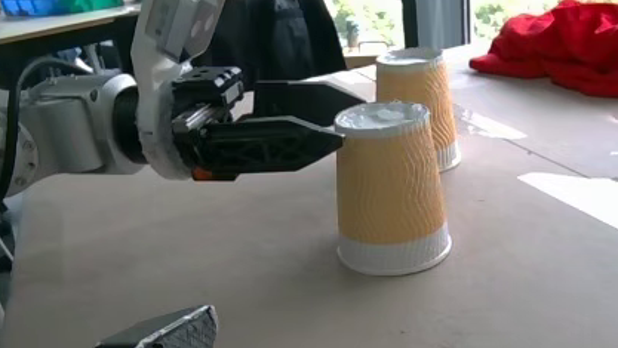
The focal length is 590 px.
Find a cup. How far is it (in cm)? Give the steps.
Location: (393, 219)
Endpoints: (391, 102), (395, 274)
Apparent size = √((395 − 391)² + (274 − 102)²) = 172 px
Actual size ≈ 10.0 cm
Depth = focal length × actual size / apparent size = 590 × 10.0 / 172 = 34.3 cm
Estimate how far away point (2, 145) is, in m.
0.345
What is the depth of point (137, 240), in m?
0.432
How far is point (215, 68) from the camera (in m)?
0.362
